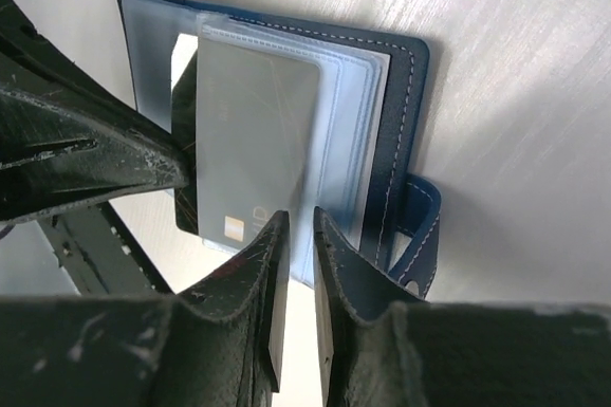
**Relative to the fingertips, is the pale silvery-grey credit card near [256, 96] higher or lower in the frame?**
higher

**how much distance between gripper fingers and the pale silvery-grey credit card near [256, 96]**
5 centimetres

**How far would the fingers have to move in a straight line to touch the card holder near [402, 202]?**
4 centimetres

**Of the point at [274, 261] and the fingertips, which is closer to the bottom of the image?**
the point at [274, 261]

